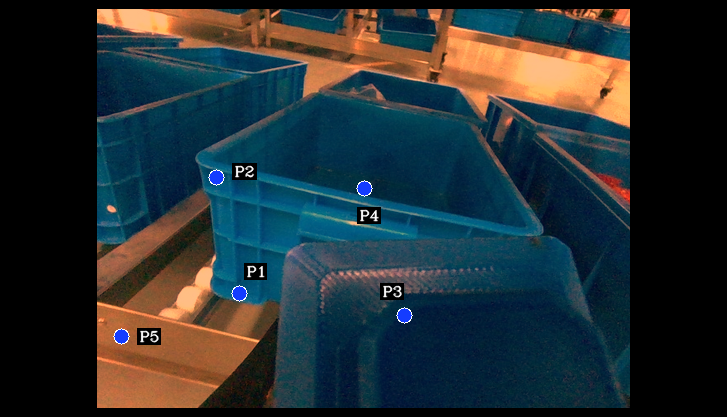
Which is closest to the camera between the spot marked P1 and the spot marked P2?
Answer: spot marked P2
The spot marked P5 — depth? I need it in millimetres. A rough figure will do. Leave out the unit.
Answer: 347
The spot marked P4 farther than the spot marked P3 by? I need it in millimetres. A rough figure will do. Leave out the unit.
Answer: 598
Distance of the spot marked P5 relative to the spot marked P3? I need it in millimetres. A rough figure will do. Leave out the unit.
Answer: 394
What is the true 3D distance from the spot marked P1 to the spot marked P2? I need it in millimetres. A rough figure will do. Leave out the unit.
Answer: 135
